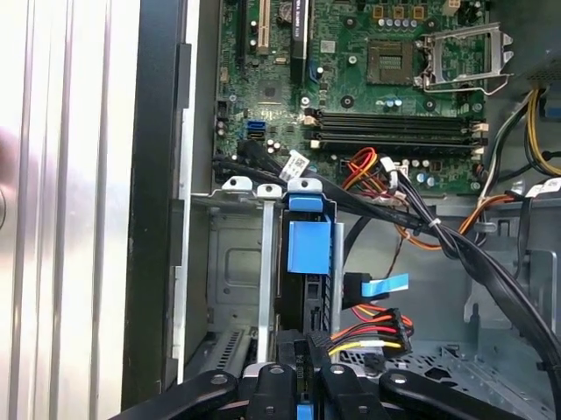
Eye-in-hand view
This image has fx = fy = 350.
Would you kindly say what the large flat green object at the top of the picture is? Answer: It is a computer motherboard.
Estimate the camera's range to point (73, 132). Answer: 34.3 cm
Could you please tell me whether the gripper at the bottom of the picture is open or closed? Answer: The gripper appears to be closed, with its fingers close together.
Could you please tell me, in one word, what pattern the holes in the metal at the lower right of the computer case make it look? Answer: Perforated
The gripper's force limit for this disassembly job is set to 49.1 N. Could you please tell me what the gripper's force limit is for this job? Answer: The gripper's force limit is 49.1 N.
